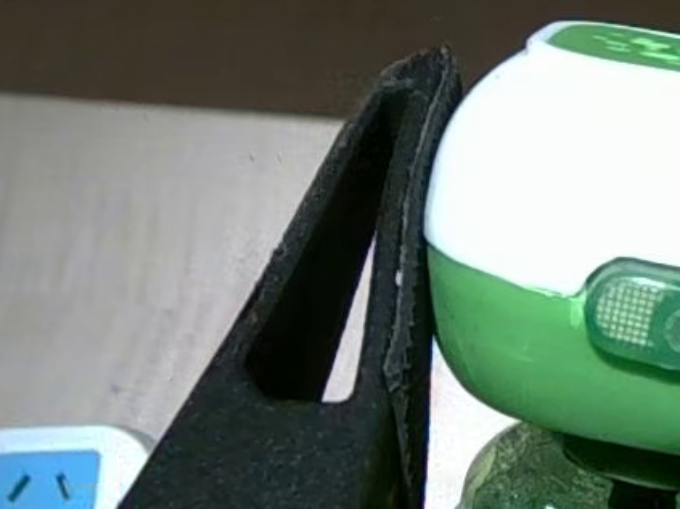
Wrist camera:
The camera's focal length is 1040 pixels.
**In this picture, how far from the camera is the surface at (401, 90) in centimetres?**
10.8 centimeters

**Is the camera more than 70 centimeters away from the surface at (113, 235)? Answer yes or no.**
no

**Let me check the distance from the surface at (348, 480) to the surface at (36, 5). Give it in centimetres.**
45.0 centimeters

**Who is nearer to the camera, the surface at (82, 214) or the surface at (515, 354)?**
the surface at (515, 354)

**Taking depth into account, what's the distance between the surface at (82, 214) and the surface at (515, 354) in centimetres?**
37.2 centimeters

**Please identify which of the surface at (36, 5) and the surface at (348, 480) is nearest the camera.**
the surface at (348, 480)

